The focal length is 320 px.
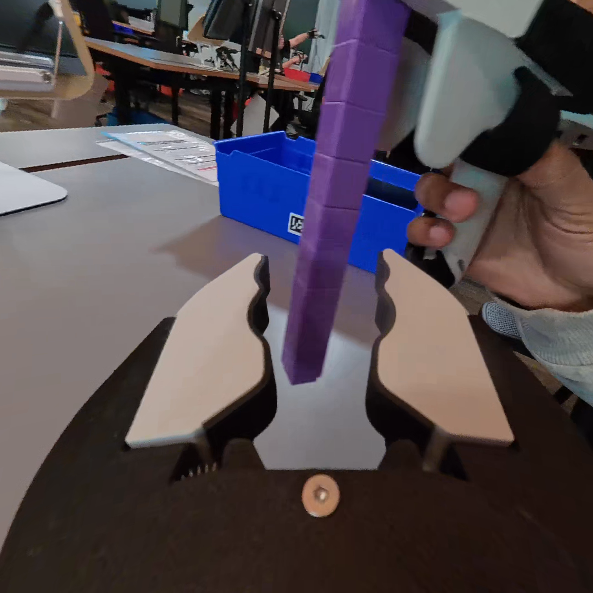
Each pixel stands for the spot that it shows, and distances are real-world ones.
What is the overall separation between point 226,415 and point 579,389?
26.3 centimetres

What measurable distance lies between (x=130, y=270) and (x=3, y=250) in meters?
0.12

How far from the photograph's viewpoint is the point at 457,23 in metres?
0.09

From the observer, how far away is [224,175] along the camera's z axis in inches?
17.13

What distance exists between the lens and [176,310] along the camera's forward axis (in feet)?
1.02

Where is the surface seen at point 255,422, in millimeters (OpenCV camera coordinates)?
(-9, 29, 76)

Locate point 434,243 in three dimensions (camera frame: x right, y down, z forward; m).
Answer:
(0.072, -0.028, 0.157)

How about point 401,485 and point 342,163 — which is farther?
point 342,163

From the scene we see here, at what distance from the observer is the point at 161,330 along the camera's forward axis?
3.64 inches

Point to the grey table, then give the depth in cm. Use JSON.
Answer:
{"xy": [72, 270], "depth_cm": 33.0}

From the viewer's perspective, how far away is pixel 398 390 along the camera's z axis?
0.07 metres

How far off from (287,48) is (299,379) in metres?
5.29

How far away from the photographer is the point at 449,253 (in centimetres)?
16.7

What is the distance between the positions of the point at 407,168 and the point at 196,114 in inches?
185.06

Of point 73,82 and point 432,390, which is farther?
point 73,82

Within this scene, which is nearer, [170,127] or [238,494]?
[238,494]

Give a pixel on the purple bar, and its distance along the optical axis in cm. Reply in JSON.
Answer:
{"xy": [341, 164], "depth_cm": 12.3}

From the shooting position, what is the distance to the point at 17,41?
0.33 meters

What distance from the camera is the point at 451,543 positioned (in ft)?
0.15
